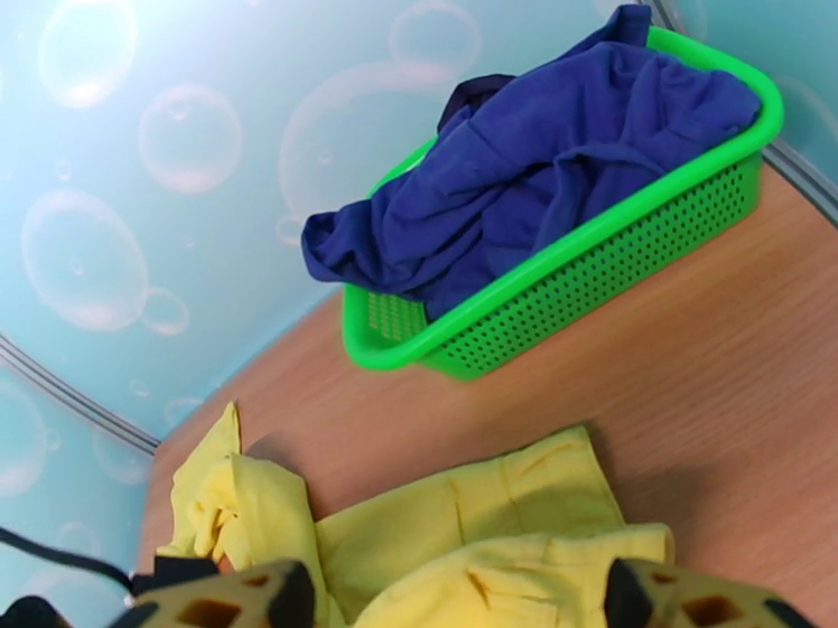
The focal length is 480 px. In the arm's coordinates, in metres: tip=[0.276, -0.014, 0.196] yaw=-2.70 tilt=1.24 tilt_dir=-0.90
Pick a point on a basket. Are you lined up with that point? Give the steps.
Basket: at (583, 279)
Where the gripper would land if it went straight down: (654, 620)
Error right in the picture ≈ 0.009 m (measured in the arm's xy plane; from this camera angle, the point appears left of the landing spot)
Error up in the picture ≈ 0.208 m
Picture right, in the arm's axes = (cos(yaw), sin(yaw)) = (cos(-2.70), sin(-2.70)) = (-0.904, -0.427)
Picture up, in the arm's axes = (-sin(yaw), cos(yaw)) = (0.427, -0.904)
Move = error right * picture right + error up * picture up = 0.009 * (-0.904, -0.427) + 0.208 * (0.427, -0.904) = (0.081, -0.192) m
Goal = tip + move = (0.276, -0.014) + (0.081, -0.192) = (0.357, -0.206) m
Length of the move = sqrt(0.081^2 + (-0.192)^2) = 0.208 m
Lined up (within 0.02 m)? 0.208 >= 0.02, so no
